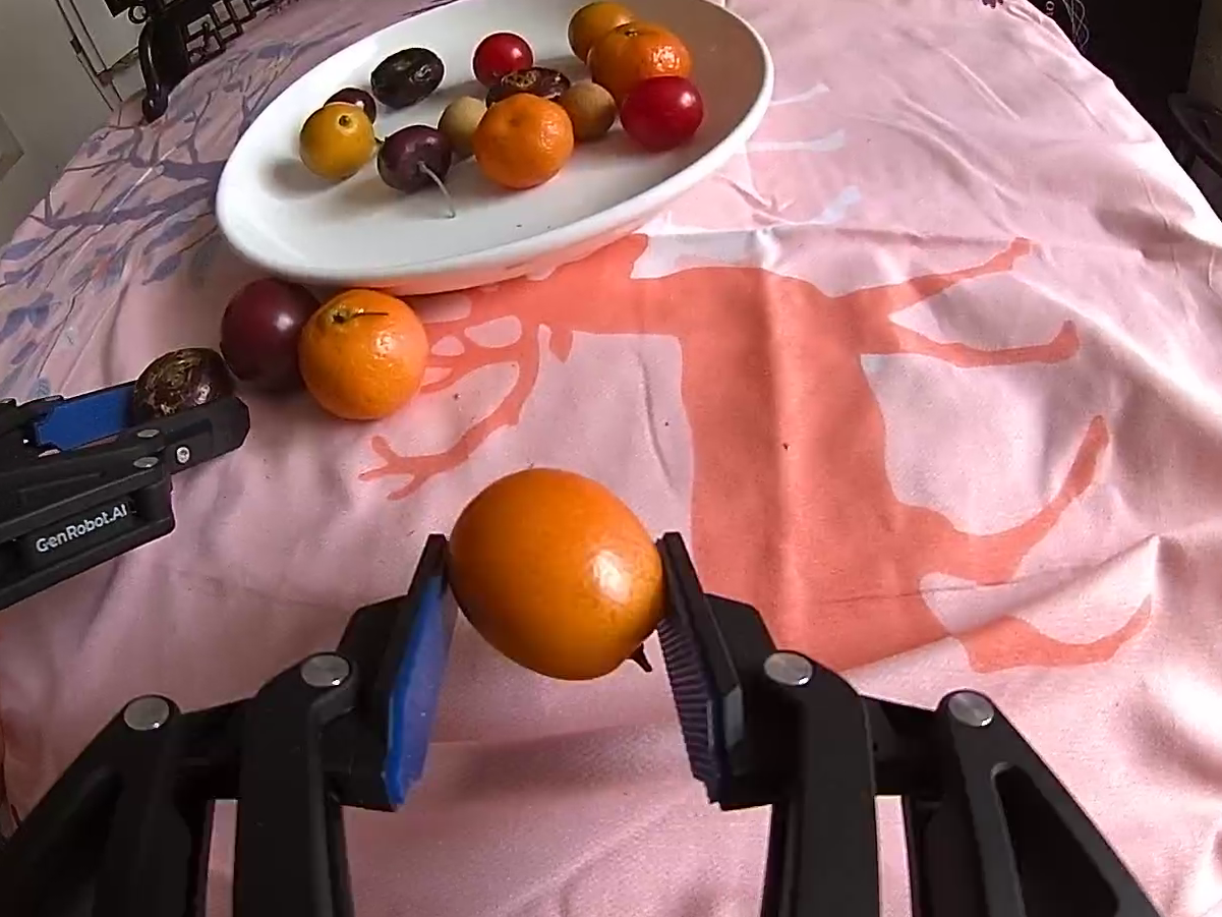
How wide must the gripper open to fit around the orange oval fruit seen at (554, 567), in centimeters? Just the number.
3.9

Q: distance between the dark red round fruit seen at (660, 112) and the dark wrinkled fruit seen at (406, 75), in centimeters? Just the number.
15.0

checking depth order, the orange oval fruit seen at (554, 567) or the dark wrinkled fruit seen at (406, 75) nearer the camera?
orange oval fruit

